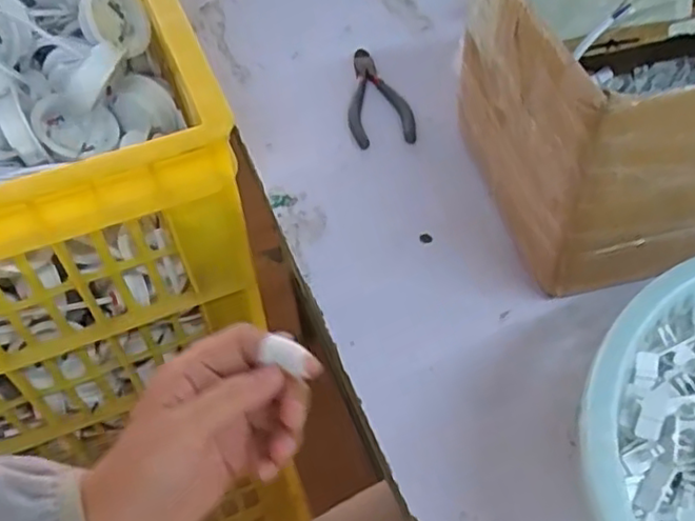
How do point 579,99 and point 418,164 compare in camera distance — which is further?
point 418,164

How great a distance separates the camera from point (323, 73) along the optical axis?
0.61m

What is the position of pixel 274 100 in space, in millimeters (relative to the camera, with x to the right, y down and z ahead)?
(-63, -139, 591)

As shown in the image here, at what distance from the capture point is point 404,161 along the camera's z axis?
53.5 cm

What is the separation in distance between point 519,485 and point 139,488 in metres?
0.20

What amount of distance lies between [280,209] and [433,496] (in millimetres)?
240

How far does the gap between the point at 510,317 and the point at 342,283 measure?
0.365ft

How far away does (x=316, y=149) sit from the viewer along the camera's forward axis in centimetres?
54.1

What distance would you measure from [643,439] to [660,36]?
31.7cm

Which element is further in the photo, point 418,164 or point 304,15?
point 304,15

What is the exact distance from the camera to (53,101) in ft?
2.00

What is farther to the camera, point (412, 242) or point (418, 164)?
point (418, 164)

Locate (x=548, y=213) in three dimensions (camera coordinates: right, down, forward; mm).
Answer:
(115, -27, 391)

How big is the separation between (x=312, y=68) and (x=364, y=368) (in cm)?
31.7

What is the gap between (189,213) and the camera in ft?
1.67

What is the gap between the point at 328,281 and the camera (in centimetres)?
45.7

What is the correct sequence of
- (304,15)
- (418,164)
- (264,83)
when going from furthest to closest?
(304,15) > (264,83) > (418,164)

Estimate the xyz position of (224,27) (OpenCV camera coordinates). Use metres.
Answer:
(-0.118, -0.224, 0.659)

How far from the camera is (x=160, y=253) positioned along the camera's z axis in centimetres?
54.8

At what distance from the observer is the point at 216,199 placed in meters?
0.51

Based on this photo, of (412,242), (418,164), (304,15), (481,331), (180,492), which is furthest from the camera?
(304,15)

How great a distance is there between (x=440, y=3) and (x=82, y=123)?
36.6 cm

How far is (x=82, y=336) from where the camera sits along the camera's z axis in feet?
1.86
